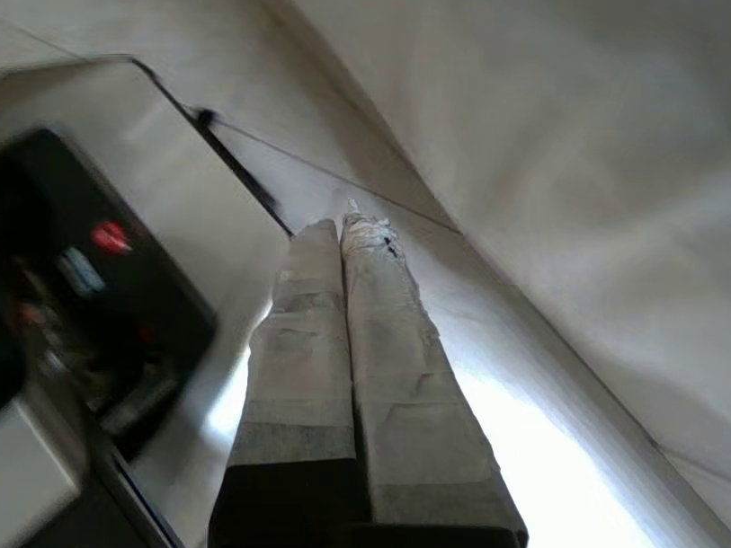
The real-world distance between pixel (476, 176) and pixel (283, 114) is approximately 45 cm.
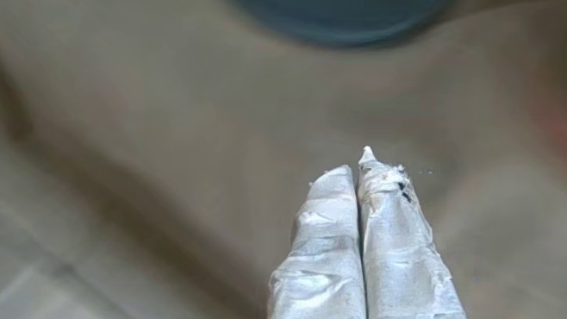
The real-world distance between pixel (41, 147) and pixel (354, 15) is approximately 56 cm.
